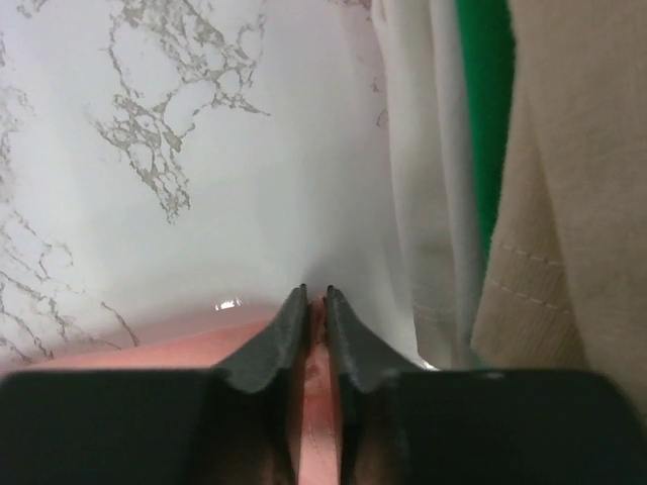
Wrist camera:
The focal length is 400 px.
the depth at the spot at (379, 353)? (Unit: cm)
8.6 cm

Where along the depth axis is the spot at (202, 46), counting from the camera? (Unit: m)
0.147 m

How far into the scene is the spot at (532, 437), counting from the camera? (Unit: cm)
3.1 cm

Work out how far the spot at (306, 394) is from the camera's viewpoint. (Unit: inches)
5.7 in

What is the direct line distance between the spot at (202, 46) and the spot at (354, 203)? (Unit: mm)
82 mm

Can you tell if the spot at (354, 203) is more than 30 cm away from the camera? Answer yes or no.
no

